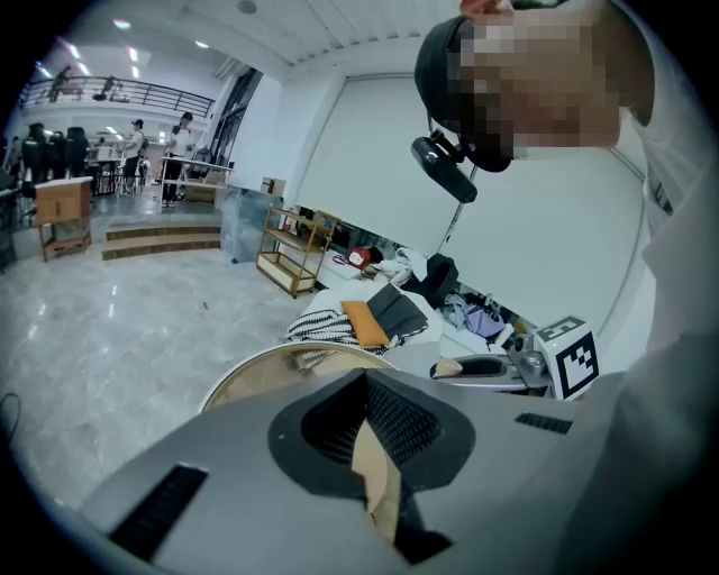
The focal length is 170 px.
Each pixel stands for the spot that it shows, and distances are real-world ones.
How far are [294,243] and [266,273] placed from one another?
47.4cm

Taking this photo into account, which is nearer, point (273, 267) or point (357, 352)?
point (357, 352)

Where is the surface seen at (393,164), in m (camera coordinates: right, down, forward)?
(0.305, -1.108, 1.328)

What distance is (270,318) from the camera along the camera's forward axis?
3.631ft

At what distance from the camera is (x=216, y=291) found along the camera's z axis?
1.098 m

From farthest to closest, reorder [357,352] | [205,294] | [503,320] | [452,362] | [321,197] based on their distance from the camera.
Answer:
[321,197], [503,320], [205,294], [357,352], [452,362]

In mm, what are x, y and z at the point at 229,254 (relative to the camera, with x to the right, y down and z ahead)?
(-1431, -356, 1584)

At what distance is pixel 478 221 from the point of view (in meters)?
1.125

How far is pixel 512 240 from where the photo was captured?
1.016 metres

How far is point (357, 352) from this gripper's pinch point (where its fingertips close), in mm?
469

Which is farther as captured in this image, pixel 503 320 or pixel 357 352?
pixel 503 320

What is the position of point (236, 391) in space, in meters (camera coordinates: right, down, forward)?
(-0.289, 0.246, 0.308)

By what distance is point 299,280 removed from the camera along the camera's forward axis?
1.424 metres

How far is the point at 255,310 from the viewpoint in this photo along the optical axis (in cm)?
111.5

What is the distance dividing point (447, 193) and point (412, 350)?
4.073 ft

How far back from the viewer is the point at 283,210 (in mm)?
1567

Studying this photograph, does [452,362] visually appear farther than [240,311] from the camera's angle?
No

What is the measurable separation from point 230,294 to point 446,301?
1.710 m

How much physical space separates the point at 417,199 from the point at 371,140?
0.779 meters

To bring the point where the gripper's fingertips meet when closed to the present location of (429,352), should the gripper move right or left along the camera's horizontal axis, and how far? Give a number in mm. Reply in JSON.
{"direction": "right", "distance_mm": 363}

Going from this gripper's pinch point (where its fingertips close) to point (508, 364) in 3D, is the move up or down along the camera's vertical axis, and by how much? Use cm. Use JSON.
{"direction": "down", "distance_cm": 4.6}

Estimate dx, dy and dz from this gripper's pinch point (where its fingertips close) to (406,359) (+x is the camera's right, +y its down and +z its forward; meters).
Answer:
(0.238, 0.339, 0.740)

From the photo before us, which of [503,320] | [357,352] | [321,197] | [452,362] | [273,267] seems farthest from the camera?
[321,197]

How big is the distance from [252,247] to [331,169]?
3.996 feet

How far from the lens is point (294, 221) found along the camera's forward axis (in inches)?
73.76

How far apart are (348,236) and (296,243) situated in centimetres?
84.5

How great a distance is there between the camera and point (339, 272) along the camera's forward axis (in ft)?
5.107
